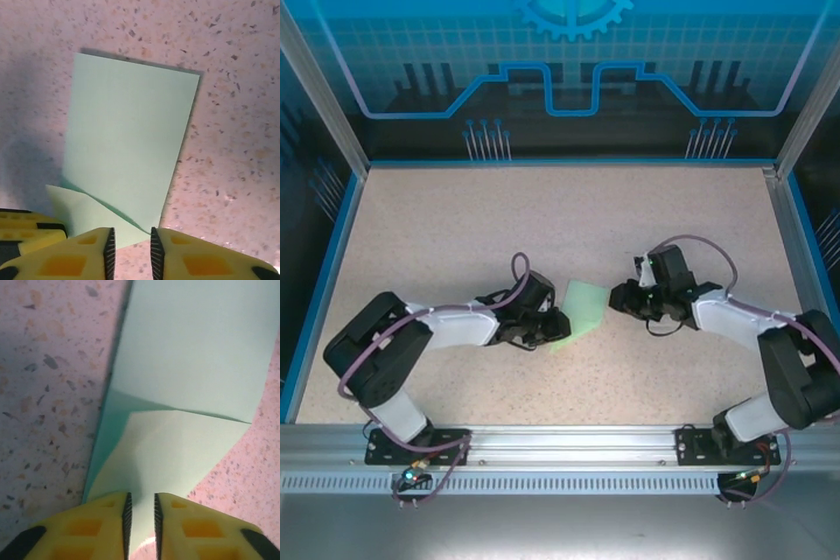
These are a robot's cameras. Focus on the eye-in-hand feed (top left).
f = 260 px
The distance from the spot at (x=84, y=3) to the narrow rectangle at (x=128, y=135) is 99 mm.
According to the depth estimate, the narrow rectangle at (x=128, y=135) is 162 mm from the camera.
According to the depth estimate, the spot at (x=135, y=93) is 156 mm from the camera.
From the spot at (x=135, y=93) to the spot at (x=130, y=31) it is 38 mm.
